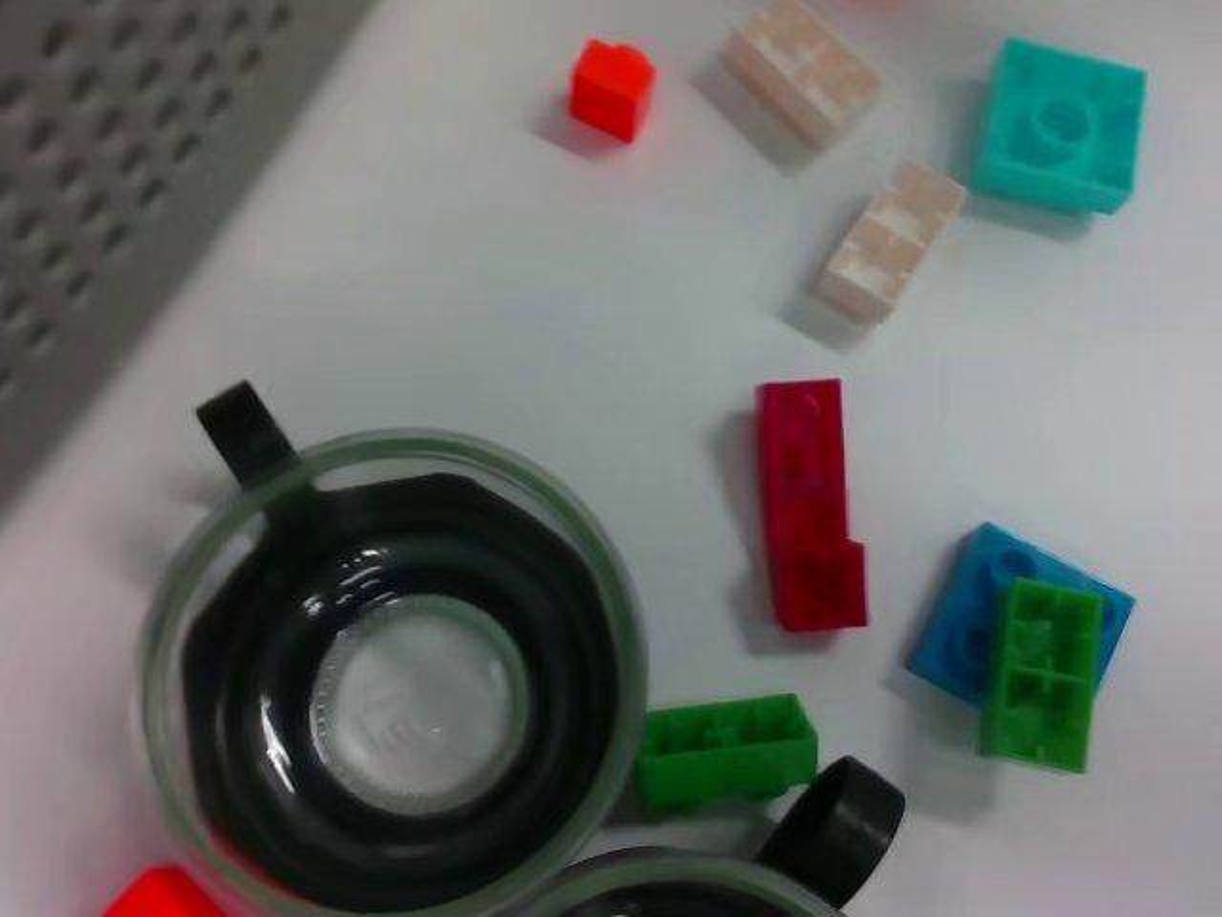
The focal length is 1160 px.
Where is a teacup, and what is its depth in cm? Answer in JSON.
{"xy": [390, 669], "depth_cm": 21.8}
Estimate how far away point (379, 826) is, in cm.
20.7
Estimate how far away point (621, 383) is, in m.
0.240
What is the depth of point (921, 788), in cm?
21.8
